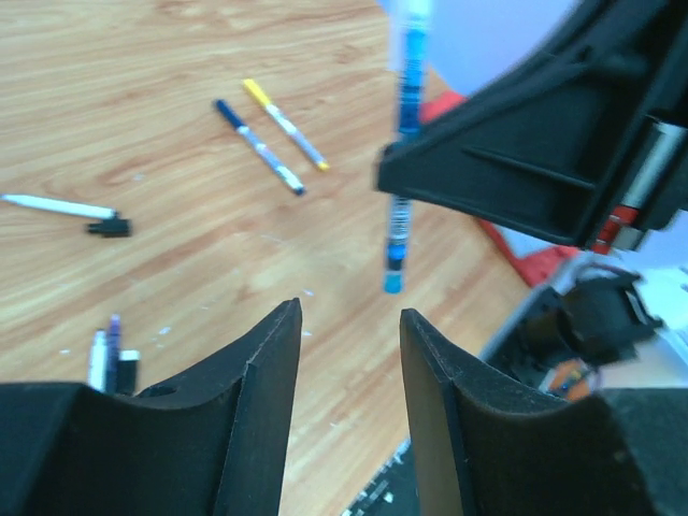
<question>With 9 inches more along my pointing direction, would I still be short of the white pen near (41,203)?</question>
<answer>no</answer>
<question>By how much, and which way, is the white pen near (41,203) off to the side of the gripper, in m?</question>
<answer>0.257 meters to the left to line up with the white pen near (41,203).</answer>
